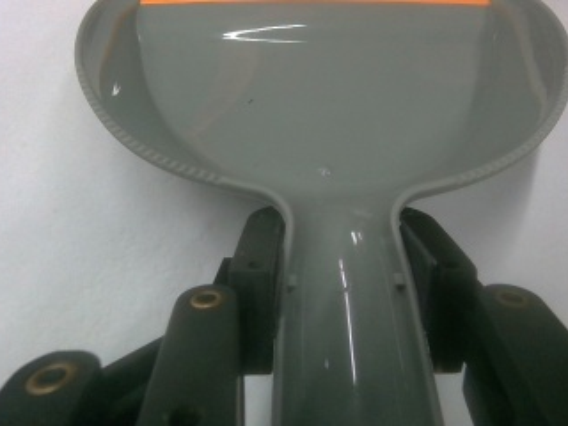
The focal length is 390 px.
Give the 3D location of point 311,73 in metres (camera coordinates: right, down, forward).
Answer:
(0.013, -0.066, 0.183)

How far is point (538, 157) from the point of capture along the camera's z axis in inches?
6.03

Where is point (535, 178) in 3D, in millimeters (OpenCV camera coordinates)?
(100, -14, 149)

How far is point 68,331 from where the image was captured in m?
0.13

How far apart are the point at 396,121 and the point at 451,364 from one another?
4.63 inches

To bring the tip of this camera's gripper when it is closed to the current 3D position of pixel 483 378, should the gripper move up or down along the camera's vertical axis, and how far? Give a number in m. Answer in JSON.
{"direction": "down", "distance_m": 0.021}

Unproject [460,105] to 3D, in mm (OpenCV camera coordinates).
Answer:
(79, -48, 169)

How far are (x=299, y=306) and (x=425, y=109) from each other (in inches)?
4.84

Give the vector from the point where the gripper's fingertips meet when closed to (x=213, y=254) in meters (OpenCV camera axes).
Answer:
(-0.040, 0.008, 0.028)

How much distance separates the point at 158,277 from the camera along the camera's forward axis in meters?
0.14

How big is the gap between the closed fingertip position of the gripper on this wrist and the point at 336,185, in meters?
0.04

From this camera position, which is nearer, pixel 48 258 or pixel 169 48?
pixel 48 258

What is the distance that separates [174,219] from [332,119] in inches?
3.15

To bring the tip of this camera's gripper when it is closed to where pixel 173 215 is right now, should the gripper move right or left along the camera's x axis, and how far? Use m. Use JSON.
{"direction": "left", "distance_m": 0.057}

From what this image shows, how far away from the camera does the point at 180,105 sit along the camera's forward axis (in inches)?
6.87

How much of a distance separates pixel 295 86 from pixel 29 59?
127 millimetres

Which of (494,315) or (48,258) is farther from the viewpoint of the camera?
(48,258)

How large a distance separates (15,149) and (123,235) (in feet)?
0.21

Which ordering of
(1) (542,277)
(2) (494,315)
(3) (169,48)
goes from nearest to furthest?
(2) (494,315)
(1) (542,277)
(3) (169,48)

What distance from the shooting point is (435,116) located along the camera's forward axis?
16.9 centimetres

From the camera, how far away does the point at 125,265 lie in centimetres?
14.0

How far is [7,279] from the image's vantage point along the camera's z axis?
138 mm

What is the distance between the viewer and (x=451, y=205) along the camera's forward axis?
5.66 inches

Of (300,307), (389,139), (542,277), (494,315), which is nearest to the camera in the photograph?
(494,315)

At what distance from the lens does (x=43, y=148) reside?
163mm

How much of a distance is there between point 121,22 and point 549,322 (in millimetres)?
196

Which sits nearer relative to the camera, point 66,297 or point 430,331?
point 430,331
